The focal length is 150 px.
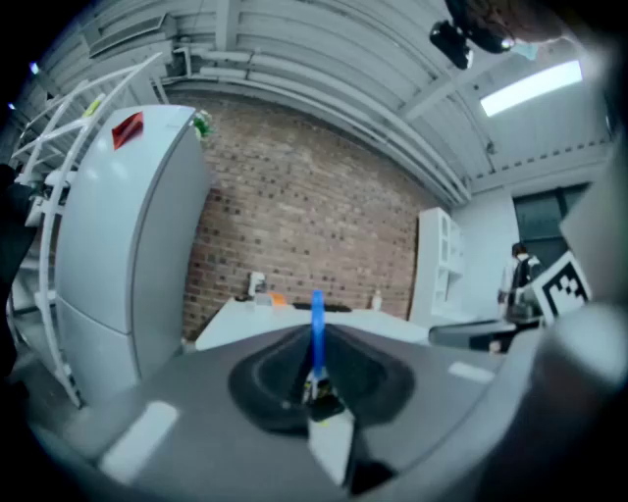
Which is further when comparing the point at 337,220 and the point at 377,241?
the point at 377,241

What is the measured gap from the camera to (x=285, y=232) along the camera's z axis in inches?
40.85

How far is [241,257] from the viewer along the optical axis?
923mm

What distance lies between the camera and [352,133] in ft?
4.426

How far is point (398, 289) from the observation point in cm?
143.5

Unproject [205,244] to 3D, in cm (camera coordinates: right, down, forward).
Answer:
(-71.2, -4.0, 84.1)

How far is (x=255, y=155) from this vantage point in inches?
38.61

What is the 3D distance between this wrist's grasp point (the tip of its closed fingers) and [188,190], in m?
0.846

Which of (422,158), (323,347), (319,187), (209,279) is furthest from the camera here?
(422,158)

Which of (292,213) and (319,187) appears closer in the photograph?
(292,213)

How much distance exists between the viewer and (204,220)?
0.844m

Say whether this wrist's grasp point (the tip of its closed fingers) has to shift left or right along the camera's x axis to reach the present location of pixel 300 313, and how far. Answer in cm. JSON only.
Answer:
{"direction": "left", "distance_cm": 9.2}

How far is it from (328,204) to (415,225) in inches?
47.94

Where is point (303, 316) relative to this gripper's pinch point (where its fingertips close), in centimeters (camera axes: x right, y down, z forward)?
(-7.1, 32.9, 70.9)

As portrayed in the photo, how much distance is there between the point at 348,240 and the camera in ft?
4.026

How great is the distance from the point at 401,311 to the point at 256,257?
5.178 ft

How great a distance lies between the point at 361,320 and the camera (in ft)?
2.886

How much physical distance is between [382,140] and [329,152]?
0.676 metres

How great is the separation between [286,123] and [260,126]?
0.242 m

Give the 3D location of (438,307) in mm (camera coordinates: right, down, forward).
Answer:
(1382, 635, 1312)

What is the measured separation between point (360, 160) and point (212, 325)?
68.26 inches

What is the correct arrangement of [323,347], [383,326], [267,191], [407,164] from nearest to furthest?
[323,347]
[383,326]
[267,191]
[407,164]

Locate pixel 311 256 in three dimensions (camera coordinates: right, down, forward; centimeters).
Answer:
(-2.2, 4.2, 110.0)

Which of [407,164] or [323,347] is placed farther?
[407,164]

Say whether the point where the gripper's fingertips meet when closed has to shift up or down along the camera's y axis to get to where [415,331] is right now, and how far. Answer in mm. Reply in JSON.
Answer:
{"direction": "down", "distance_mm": 408}

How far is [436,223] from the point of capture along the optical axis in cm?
137.1

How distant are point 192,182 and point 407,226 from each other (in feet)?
6.383
